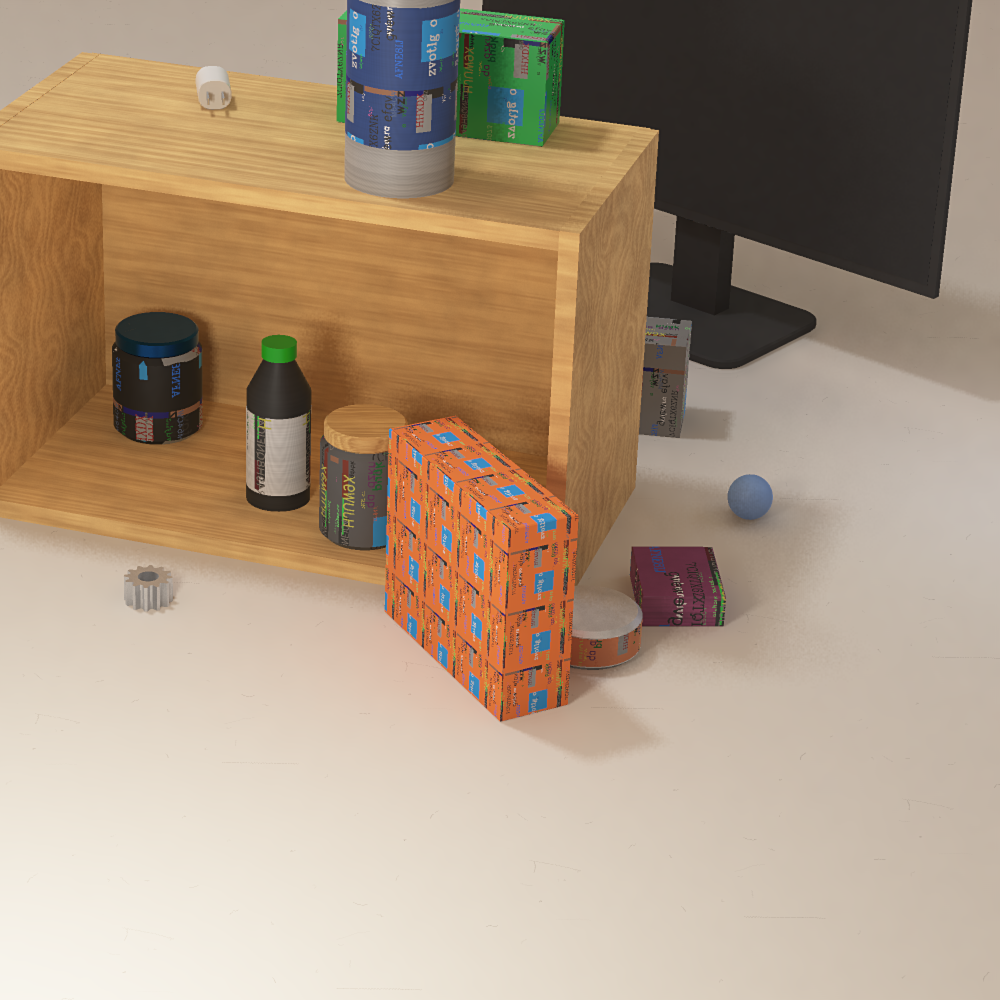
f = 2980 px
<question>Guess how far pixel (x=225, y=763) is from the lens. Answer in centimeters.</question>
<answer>222</answer>
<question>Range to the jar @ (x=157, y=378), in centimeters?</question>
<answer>263</answer>
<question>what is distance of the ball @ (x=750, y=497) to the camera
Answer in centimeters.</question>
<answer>259</answer>
